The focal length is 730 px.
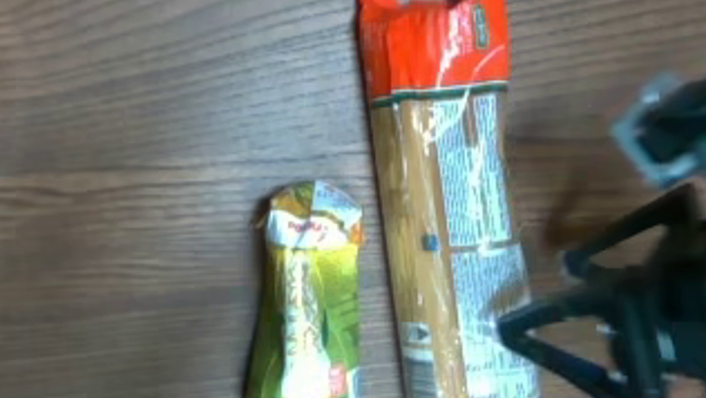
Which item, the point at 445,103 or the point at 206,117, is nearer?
the point at 445,103

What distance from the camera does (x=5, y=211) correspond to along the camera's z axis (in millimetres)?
375

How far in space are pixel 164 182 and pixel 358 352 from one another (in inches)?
5.41

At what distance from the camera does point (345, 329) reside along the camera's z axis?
0.372 meters

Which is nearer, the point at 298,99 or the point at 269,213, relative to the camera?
the point at 269,213

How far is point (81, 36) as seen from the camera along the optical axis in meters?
0.380

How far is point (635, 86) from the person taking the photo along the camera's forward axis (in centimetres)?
44.6

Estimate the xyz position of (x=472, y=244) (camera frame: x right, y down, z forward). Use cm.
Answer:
(5.9, 2.3, 37.3)

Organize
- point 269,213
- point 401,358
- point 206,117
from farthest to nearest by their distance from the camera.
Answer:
point 401,358, point 206,117, point 269,213

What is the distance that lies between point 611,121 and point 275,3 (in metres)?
0.212

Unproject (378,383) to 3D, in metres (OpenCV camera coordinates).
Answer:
(0.014, 0.104, 0.419)

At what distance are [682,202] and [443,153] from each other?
0.365 feet

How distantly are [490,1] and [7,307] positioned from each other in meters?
0.300

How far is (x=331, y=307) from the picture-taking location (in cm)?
36.8

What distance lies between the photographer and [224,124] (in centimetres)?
39.7

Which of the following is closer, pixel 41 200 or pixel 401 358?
pixel 41 200

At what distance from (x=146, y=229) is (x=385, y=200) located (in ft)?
0.428

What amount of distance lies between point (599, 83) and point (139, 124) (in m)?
0.271

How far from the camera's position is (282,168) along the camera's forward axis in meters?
0.404

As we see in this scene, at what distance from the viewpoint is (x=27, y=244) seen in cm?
37.8

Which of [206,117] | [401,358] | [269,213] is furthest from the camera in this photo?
[401,358]

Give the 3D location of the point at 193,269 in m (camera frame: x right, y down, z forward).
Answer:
(-0.088, 0.038, 0.396)

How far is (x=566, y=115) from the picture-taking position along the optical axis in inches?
17.21
